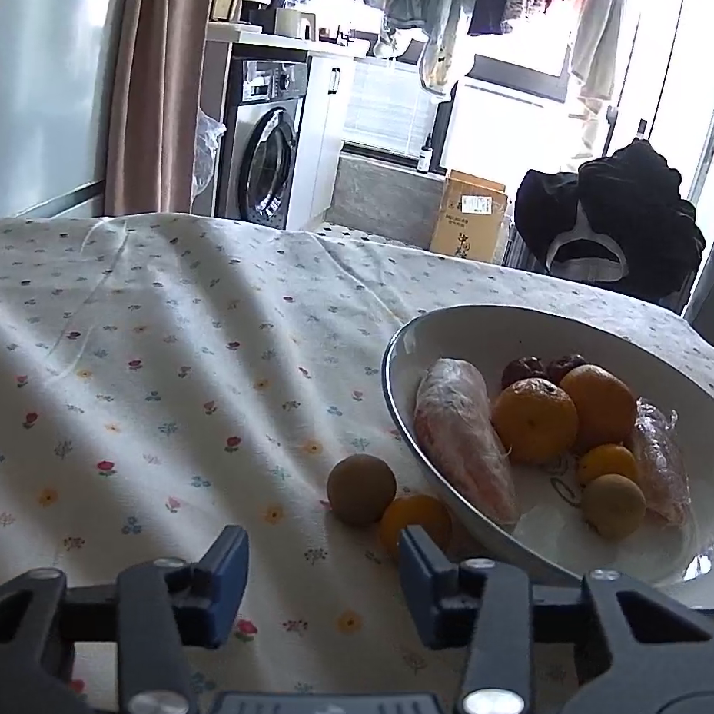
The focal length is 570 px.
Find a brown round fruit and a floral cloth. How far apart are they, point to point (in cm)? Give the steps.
Brown round fruit: at (361, 484), depth ~ 20.3 cm
Floral cloth: at (84, 397), depth ~ 23.5 cm
Offset in the image plane ~ 12.3 cm
Depth offset = 23.5 - 20.3 = 3.2 cm
Straight-line distance = sqrt(offset in the image plane**2 + depth offset**2) = sqrt(12.3**2 + 3.2**2) = 12.7 cm
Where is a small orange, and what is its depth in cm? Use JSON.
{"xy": [532, 414], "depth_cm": 23.4}
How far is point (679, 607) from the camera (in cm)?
7.4
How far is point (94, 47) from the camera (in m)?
0.841
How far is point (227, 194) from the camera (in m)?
1.598
